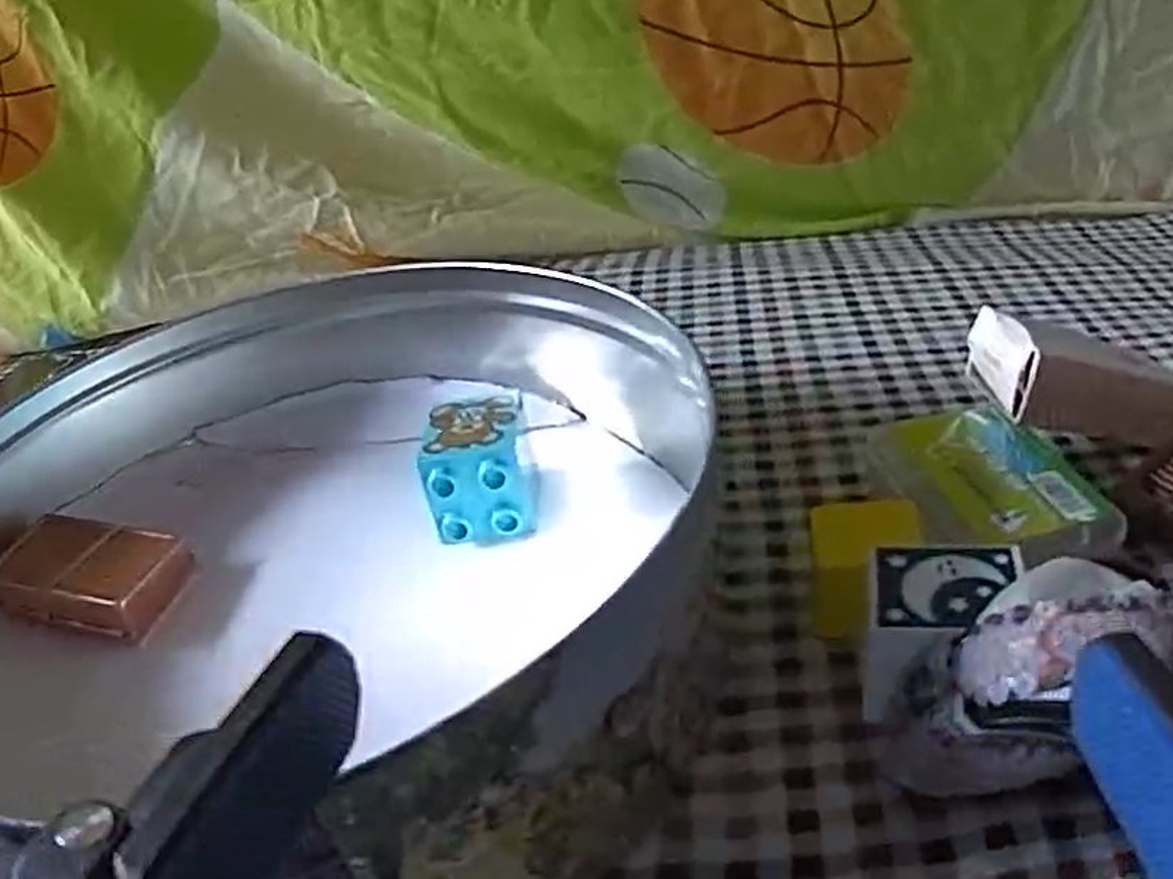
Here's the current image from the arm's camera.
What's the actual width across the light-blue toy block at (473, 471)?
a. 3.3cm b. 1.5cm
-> a.
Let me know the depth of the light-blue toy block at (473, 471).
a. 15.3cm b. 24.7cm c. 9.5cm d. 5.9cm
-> b.
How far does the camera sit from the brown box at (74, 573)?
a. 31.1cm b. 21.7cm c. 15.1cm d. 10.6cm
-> b.
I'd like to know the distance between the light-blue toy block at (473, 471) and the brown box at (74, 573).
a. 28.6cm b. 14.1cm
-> b.
